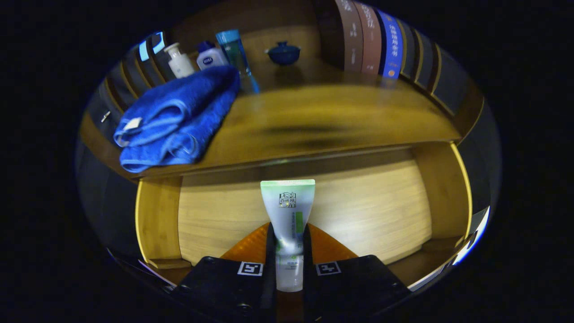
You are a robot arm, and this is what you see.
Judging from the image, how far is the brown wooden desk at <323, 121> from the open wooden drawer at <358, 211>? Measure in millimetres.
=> about 153 mm
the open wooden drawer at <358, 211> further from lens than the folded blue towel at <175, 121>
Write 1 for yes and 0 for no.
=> 1
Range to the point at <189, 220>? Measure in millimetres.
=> about 213 mm
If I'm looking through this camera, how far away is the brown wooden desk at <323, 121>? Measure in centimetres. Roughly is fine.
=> about 14 cm
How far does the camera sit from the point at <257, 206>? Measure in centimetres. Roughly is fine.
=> about 22 cm
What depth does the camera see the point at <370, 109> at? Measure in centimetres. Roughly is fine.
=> about 14 cm
